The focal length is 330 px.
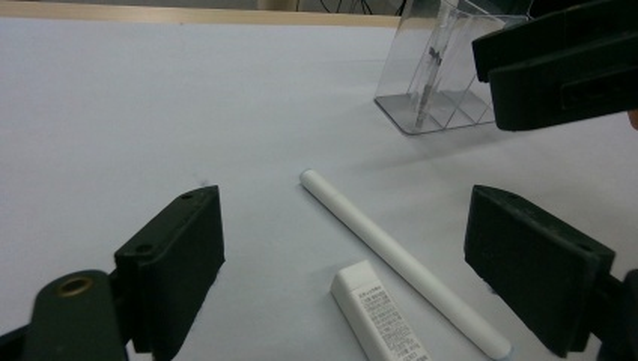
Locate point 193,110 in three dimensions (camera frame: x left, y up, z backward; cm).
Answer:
(9.4, 5.3, -24.7)

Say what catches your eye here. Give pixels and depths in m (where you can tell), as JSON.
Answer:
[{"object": "stick", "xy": [399, 260], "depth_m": 0.179}, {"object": "clear box", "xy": [444, 74]}]

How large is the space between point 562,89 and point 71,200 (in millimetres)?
228

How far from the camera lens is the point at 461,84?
253 millimetres

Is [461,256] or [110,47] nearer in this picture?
[461,256]

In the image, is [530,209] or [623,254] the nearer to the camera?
[530,209]

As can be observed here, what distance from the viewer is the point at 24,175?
180 mm

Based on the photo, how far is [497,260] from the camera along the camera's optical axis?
83mm

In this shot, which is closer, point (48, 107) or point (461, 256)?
point (461, 256)

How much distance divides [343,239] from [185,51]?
0.240m

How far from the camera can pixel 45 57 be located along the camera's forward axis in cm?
25.8

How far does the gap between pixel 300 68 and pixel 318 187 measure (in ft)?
0.552

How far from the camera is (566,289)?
6.4 cm

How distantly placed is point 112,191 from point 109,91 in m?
0.105

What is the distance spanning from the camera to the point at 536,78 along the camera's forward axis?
0.108m

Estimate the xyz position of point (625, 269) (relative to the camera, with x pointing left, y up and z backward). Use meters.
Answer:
(-0.206, -0.060, -0.216)

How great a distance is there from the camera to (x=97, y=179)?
0.614 feet

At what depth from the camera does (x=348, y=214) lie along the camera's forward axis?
0.195 m
